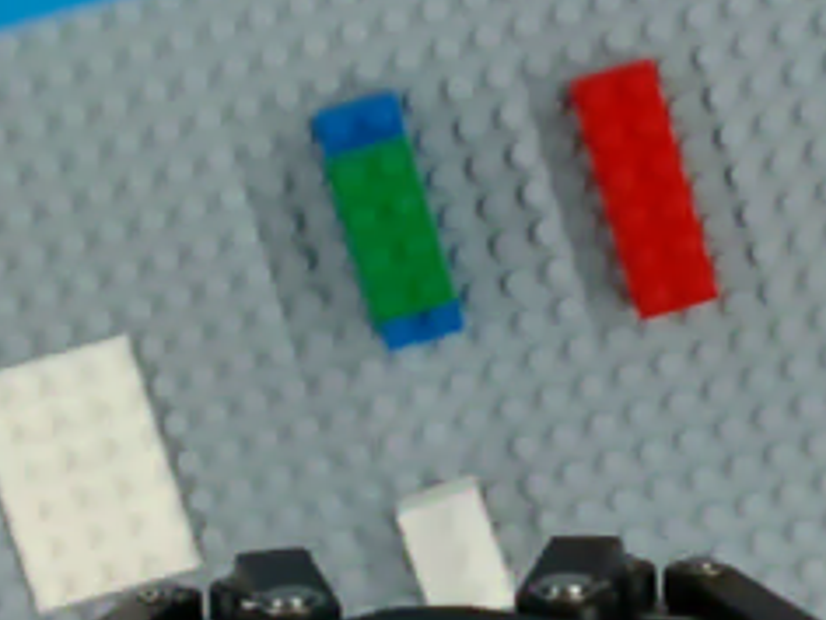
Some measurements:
**Question:** The green brick near 386,218 — how wide is it in reality? (in centimeters)
**Answer:** About 1.6 cm

**Question:** What's the grasp width for the small red Lego block near 621,106? (in centimeters)
**Answer:** About 1.6 cm

**Question:** Tell me how long the small red Lego block near 621,106 is, end to end. (in centimeters)
**Answer:** About 4.7 cm

